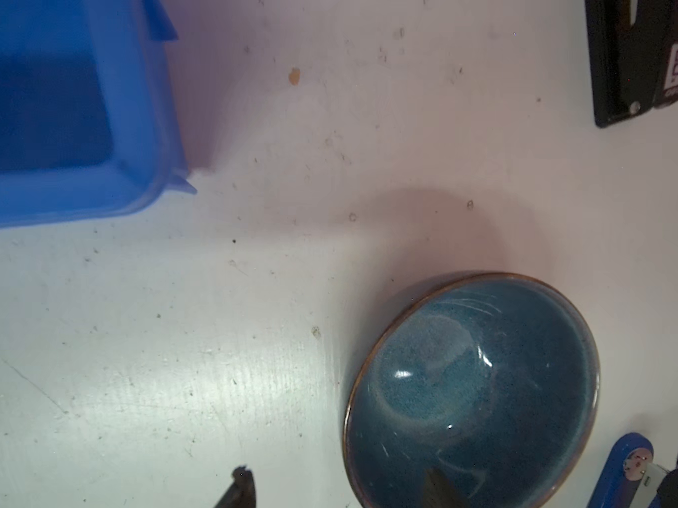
To tow the black stapler further from the centre of the photo, which side of it should the rope be tied to, left or right? Right.
Suppose the picture is rotated 360 degrees. Which side of the gripper would the black stapler then be on, right or left? Right.
